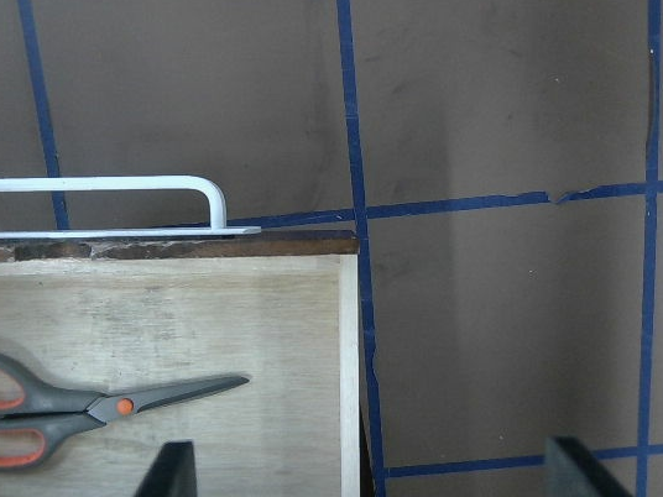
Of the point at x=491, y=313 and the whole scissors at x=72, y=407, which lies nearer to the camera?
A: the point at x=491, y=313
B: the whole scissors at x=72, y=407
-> B
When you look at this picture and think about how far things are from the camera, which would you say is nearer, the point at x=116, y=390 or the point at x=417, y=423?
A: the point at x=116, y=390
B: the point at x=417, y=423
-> A
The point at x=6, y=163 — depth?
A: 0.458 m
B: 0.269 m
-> A
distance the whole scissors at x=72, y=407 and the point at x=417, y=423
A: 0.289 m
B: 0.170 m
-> A
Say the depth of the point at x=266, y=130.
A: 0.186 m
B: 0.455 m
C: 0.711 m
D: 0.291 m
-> B
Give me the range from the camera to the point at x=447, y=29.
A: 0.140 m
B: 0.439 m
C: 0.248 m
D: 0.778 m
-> B
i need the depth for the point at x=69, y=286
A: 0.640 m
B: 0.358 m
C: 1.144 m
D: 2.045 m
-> B
